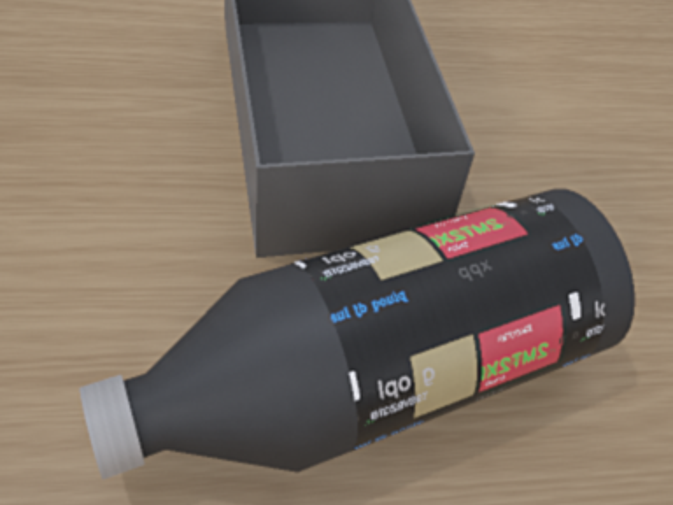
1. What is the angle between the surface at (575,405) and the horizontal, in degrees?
0
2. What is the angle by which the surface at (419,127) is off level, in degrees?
90
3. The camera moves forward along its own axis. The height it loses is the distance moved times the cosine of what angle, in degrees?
38
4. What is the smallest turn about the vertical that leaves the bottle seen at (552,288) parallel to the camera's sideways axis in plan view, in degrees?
23
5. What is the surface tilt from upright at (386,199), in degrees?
0
